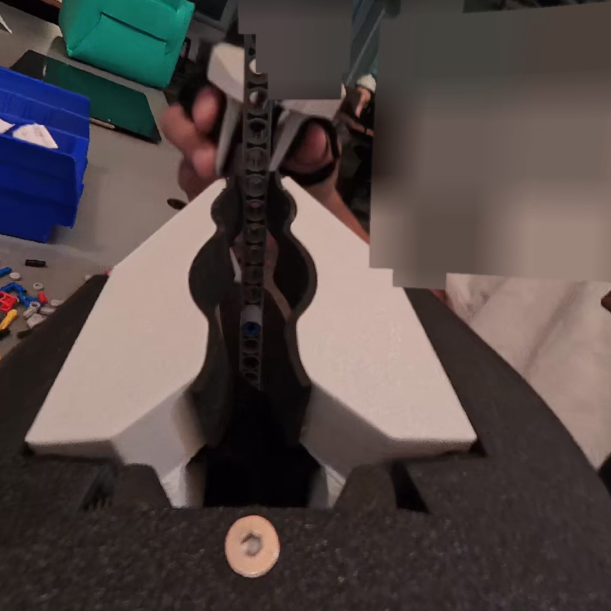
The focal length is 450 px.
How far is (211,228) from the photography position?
105 millimetres

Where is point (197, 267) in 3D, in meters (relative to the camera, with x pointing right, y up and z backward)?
(-0.024, 0.009, -0.095)

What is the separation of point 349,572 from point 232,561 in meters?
0.01

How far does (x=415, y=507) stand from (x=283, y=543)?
0.064 feet

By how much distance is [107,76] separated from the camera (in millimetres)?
1084

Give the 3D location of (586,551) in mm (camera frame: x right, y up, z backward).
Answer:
(32, -28, -62)

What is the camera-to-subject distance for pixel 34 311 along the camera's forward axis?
33.1 centimetres

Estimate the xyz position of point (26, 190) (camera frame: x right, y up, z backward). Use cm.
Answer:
(-25.2, 10.5, -36.3)

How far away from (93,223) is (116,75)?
90.4 centimetres

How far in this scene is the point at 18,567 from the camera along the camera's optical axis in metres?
0.05

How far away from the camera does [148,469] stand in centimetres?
6.2

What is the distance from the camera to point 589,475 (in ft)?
0.23

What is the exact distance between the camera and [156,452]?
0.07 m

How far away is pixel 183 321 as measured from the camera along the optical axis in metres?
0.08

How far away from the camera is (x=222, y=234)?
0.10 meters
